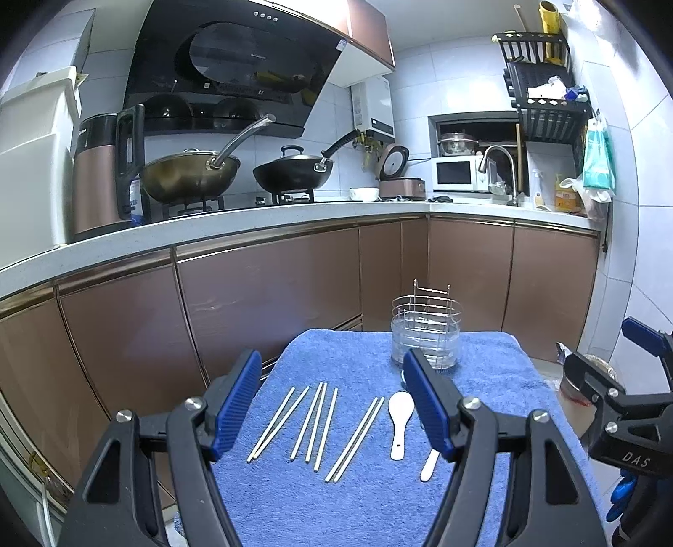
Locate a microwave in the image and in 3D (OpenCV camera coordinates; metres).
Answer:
(459, 172), at (0.849, -0.750, 1.477)

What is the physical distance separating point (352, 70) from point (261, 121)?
1.156m

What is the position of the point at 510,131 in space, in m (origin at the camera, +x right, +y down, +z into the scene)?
(1.289, -1.108, 1.301)

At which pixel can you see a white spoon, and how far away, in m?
(400, 420), 0.367 m

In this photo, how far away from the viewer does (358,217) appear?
80.7cm

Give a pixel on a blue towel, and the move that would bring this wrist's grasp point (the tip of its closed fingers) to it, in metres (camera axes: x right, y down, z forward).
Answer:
(496, 379), offset (0.329, 0.156, 0.288)

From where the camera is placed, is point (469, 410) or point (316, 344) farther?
point (316, 344)

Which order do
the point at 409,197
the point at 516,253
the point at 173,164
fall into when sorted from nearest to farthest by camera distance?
the point at 173,164, the point at 516,253, the point at 409,197

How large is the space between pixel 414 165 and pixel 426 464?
6.176ft

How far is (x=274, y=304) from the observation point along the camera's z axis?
24.64 inches

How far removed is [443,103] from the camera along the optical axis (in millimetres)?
1410

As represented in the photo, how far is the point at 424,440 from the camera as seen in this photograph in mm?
329

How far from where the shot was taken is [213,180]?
62.8 cm

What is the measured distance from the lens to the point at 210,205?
2.497ft

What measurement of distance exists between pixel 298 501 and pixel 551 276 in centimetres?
123.7

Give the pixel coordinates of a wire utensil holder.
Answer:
[425, 336]

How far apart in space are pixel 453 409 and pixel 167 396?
57.2cm

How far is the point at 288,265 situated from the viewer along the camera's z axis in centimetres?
63.7

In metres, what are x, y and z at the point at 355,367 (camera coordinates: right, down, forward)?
(0.049, 0.181, 0.540)

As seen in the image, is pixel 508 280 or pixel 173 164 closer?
pixel 173 164

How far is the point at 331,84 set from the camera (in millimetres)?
1322
